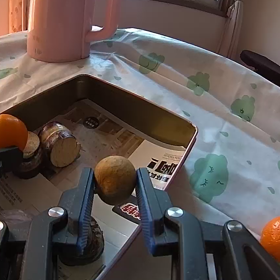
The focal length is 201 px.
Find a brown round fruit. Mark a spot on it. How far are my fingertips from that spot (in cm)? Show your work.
Where the fingertips would meet: at (114, 177), depth ≈ 12.9 cm
Brown round fruit: at (114, 178), depth ≈ 10.5 cm
Forward = object depth - fingertip depth = 10.5 - 12.9 = -2.4 cm
Right of the fingertips ≈ 0.0 cm
Down from the fingertips ≈ -0.6 cm
Total distance = √(forward² + right² + down²) = √((-2.4)² + 0.0² + (-0.6)²) = 2.5 cm
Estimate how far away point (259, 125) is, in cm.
26.9
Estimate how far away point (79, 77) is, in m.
0.232
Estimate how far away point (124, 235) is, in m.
0.135
